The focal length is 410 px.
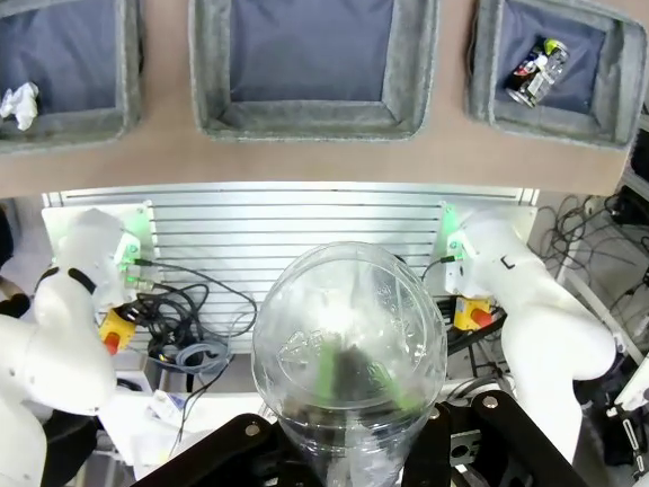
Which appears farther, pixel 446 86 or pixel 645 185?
pixel 645 185

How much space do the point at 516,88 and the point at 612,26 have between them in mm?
237

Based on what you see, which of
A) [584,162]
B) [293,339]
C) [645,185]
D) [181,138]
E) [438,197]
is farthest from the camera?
[645,185]

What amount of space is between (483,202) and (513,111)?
0.946 ft

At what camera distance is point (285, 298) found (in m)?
0.11

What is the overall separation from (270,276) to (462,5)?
63.3 centimetres

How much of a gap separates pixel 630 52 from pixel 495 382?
0.86 metres

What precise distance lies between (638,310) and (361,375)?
3.31m

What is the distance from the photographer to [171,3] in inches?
17.28

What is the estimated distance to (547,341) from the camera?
1.740 feet

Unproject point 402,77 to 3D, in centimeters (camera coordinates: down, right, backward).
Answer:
(-22.3, 10.4, -51.2)

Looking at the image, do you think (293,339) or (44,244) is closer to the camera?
(293,339)

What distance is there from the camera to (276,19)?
0.47 meters

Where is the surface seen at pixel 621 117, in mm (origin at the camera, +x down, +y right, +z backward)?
(-209, 480, -518)

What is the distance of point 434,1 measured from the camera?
41.5 centimetres

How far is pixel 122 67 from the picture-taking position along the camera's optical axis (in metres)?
0.40

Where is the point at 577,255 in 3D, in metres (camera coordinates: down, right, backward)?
(0.052, 1.362, -1.917)

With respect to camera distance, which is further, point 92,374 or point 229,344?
point 229,344

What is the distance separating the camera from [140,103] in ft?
1.56

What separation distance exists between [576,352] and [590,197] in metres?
1.52

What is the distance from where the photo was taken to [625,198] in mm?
1545

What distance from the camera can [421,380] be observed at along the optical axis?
9.2 centimetres

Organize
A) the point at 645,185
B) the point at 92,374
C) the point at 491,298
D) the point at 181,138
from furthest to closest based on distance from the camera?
the point at 645,185, the point at 491,298, the point at 181,138, the point at 92,374
